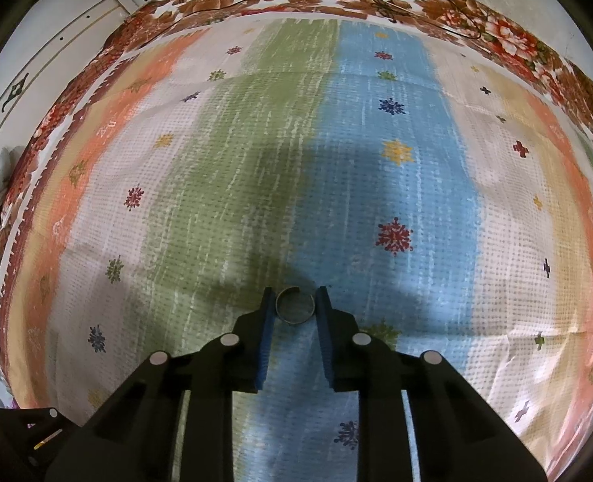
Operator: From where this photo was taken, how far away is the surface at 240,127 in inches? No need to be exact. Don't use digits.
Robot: seven inches
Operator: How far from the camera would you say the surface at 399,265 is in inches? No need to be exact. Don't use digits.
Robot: five inches
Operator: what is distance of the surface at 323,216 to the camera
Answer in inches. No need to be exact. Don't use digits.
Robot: five inches
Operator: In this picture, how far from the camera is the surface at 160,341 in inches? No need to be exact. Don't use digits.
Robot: five inches
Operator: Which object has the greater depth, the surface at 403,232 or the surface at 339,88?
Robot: the surface at 339,88
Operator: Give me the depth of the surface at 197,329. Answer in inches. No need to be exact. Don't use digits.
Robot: five inches
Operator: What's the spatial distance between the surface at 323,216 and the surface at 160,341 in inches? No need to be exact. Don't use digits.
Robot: five inches
